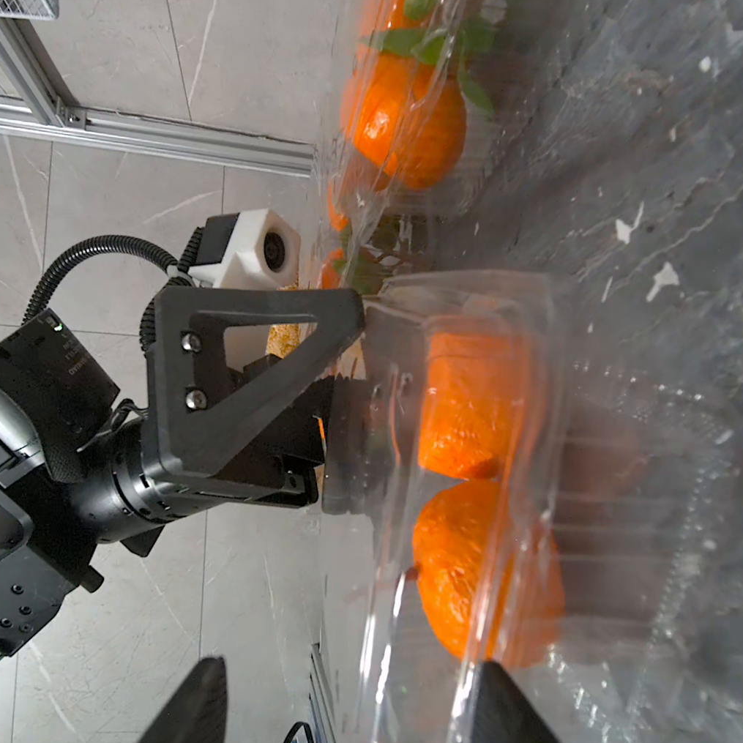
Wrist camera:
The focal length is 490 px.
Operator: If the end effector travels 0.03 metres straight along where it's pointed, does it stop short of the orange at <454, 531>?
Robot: yes
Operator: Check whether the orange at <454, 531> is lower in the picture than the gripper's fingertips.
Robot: no
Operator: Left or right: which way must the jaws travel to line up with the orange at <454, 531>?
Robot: right
